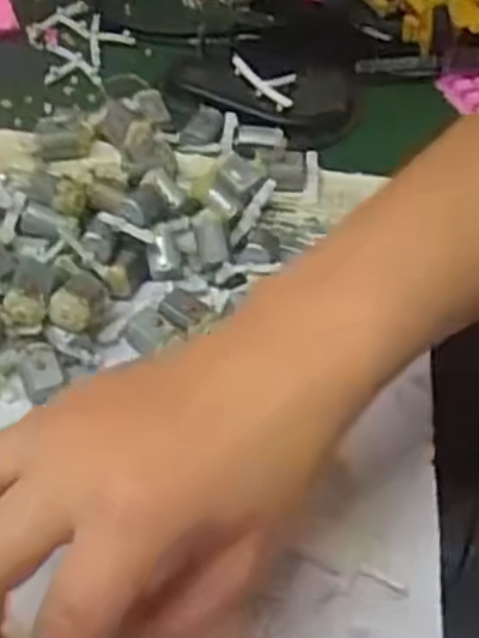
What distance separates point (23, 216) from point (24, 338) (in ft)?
0.21

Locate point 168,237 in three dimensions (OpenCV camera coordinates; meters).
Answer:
(-0.035, -0.039, 0.432)

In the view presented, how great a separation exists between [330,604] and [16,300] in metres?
0.19

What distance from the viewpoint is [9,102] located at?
527 mm

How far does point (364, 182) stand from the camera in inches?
19.45

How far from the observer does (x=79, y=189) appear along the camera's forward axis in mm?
420

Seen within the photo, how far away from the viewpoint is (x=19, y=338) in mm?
394

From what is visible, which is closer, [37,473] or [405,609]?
[37,473]

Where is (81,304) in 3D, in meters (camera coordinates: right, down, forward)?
(-0.070, -0.006, 0.383)

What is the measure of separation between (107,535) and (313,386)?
0.251ft

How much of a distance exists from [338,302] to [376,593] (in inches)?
5.21

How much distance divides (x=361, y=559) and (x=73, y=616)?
0.16 meters

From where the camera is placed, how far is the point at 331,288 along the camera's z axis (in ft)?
0.93

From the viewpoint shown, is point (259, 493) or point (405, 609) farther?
point (405, 609)

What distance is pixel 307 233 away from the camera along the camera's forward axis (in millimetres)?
473

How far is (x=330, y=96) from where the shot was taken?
554 mm

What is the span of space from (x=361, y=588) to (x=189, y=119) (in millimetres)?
306

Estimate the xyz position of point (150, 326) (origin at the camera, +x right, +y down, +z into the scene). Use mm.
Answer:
(-42, 4, 408)

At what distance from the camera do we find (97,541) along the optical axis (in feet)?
0.75

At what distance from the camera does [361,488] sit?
0.38 metres
